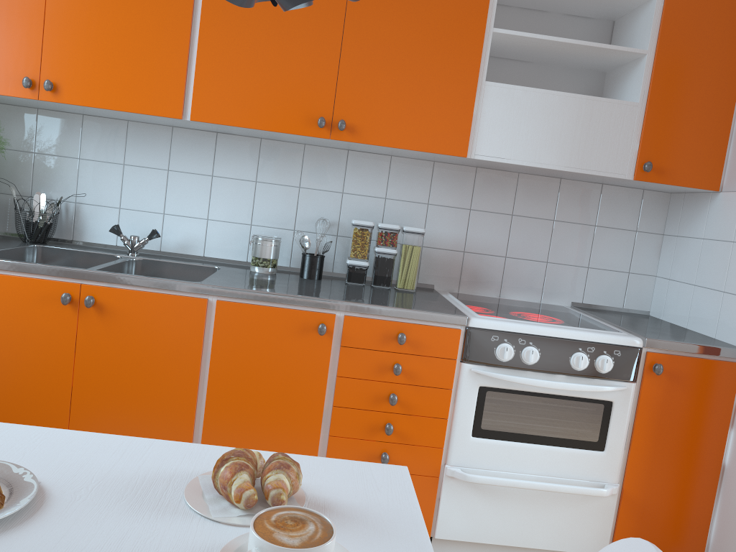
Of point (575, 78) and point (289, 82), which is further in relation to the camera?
point (575, 78)

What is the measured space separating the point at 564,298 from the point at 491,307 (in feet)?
1.84

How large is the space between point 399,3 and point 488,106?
1.63 feet

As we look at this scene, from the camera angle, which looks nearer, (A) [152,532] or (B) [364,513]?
(A) [152,532]

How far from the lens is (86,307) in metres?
2.09

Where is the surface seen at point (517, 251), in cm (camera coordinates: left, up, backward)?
(-74, 8, -280)

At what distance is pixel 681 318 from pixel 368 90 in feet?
5.15

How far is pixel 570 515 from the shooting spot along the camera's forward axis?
223 cm

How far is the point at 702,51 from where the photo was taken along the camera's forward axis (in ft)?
7.82

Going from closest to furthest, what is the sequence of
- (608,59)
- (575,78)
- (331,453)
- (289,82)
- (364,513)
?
(364,513) < (331,453) < (289,82) < (608,59) < (575,78)

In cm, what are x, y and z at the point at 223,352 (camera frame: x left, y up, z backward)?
(42, -28, -212)

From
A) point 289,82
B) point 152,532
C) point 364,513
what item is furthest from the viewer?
point 289,82

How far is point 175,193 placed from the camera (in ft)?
8.92

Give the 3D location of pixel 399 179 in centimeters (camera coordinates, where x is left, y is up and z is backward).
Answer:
(-22, 39, -275)

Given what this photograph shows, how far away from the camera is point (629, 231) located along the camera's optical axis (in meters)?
2.81

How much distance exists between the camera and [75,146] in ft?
8.79

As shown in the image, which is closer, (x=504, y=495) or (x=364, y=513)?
(x=364, y=513)

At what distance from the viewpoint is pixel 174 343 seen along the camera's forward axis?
6.93 ft

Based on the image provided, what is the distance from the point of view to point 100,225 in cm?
272

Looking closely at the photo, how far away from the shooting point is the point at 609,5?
8.31 feet

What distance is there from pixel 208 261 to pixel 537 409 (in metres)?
1.46

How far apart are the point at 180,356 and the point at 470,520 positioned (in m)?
1.15

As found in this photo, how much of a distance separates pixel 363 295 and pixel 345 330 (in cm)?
22
